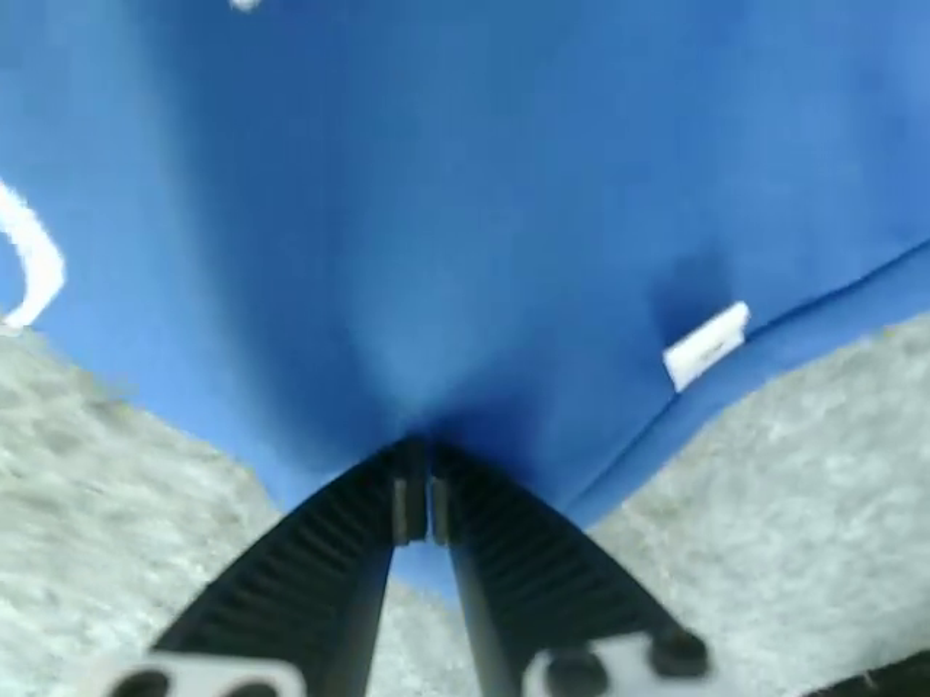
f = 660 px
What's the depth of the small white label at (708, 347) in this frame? Approximately 4.9 in.
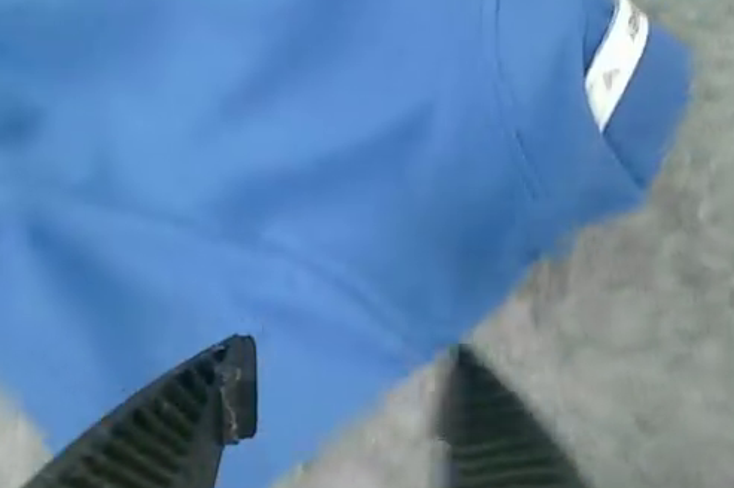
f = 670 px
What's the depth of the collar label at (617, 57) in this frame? Approximately 8.1 in.
